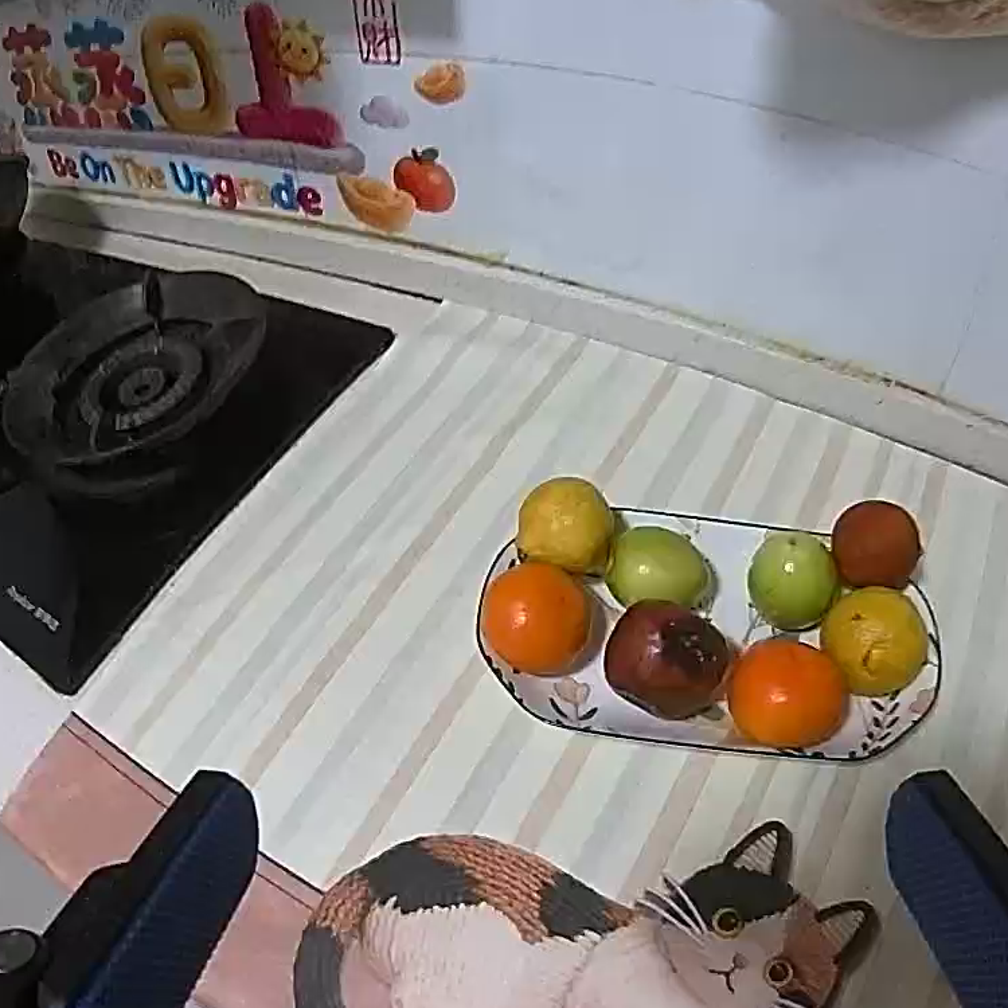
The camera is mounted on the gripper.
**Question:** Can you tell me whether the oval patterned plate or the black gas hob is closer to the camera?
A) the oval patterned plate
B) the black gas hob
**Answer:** A

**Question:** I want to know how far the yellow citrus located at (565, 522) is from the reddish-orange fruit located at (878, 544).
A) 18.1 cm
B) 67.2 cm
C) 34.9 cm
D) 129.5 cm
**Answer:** A

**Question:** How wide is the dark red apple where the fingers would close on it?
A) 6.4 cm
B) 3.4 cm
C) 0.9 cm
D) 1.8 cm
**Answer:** A

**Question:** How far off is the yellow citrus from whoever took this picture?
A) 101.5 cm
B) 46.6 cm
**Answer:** B

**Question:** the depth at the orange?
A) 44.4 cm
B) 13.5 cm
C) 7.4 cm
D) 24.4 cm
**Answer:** A

